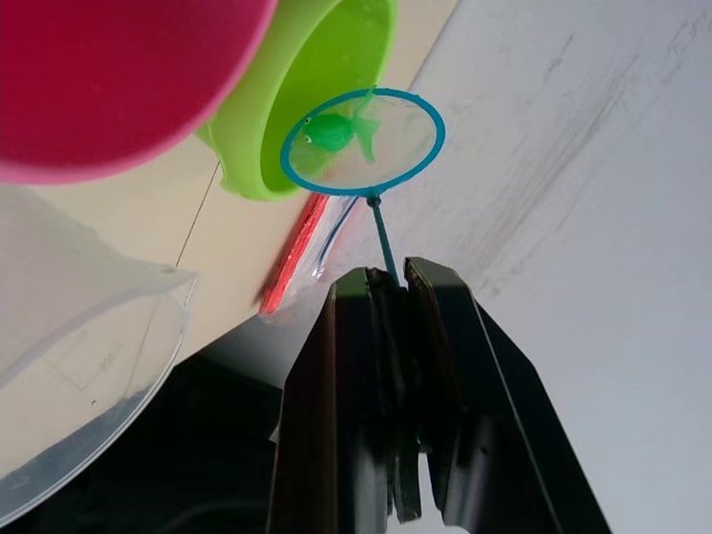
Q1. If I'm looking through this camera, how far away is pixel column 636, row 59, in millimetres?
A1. Around 561 mm

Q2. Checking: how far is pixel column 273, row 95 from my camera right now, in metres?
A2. Around 0.177 m

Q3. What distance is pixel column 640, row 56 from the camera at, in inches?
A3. Around 22.0 in

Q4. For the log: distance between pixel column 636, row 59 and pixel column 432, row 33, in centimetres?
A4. Around 29.1 cm

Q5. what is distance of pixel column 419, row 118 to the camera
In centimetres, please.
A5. Around 19.8 cm

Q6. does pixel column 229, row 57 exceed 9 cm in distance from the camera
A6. Yes

